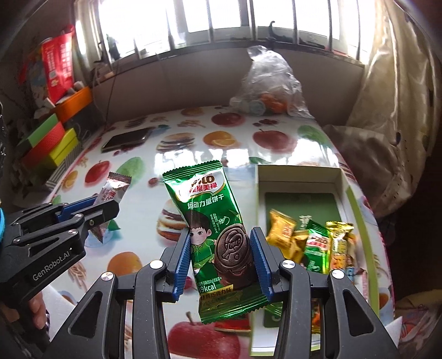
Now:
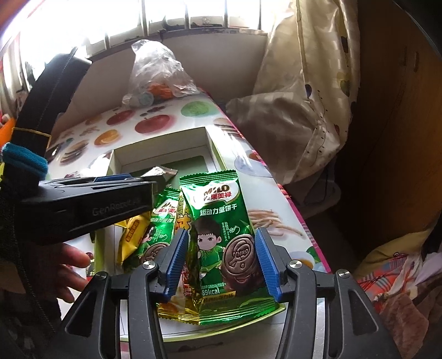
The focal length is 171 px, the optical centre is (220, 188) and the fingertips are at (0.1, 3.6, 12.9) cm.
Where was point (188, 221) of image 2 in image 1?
[344, 259]
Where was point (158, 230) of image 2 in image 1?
[311, 261]
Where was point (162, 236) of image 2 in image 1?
[315, 267]
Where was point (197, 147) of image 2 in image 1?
[326, 183]
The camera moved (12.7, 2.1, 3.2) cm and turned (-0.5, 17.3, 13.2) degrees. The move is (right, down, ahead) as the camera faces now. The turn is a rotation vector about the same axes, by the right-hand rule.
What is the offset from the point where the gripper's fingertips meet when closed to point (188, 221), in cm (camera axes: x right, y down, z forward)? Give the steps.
Same point in image 1: (344, 259)
Lens distortion: too large to triangulate
Estimated depth: about 13.6 cm
Right of the camera = (x - centre x) * depth / focal length = (188 - 220) * 13.6 / 171 = -2.5 cm
Down from the camera = (y - centre y) * depth / focal length = (221 - 188) * 13.6 / 171 = 2.6 cm
From the fingertips = (right, down, depth) - fingertips = (-2.5, 2.6, 13.6) - (0.1, 3.6, 12.9) = (-2.6, -1.0, 0.7) cm
If I closed now, would that point be between the fingertips? maybe
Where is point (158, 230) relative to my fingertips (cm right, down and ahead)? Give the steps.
Same point in image 1: (311, 261)
Lens distortion: too large to triangulate
Estimated depth: about 15.4 cm
Right of the camera: about -6.0 cm
Down from the camera: about 4.1 cm
From the fingertips = (right, down, depth) - fingertips = (-6.0, 4.1, 15.4) - (0.1, 3.6, 12.9) = (-6.1, 0.5, 2.5) cm
If I closed now, would that point be between the fingertips? no
